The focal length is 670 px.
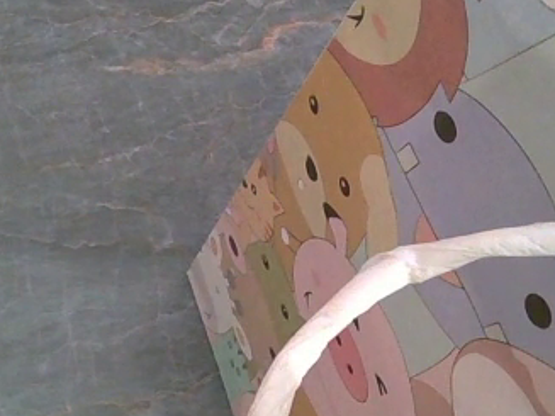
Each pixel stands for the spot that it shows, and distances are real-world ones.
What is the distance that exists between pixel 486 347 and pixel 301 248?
3.14 inches

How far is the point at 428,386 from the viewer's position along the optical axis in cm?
14.5

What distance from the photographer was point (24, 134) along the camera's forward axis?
0.336 meters

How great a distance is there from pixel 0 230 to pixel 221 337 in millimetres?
119

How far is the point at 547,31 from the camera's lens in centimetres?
9.9

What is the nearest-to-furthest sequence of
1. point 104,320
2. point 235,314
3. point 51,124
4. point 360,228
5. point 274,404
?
point 274,404
point 360,228
point 235,314
point 104,320
point 51,124

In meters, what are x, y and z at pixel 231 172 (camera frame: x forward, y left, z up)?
(0.363, 0.025, 0.019)

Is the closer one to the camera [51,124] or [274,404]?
[274,404]

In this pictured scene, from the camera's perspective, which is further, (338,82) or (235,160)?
(235,160)

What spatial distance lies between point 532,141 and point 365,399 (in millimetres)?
89

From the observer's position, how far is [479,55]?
0.368 feet

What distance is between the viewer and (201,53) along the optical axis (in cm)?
38.2

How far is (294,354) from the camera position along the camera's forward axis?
3.14 inches

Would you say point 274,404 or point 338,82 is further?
point 338,82

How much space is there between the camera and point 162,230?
34.1 centimetres

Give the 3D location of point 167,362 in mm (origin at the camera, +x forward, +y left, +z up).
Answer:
(319, 54, -75)

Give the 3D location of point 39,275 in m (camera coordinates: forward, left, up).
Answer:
(0.315, 0.114, -0.033)

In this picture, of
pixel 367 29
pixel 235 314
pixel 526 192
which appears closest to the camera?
pixel 526 192

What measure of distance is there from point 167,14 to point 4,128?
11.4 cm

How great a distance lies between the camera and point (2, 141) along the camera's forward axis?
0.332 meters

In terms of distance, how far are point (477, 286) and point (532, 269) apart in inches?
0.63

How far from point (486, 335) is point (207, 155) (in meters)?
0.255

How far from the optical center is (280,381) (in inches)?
3.10
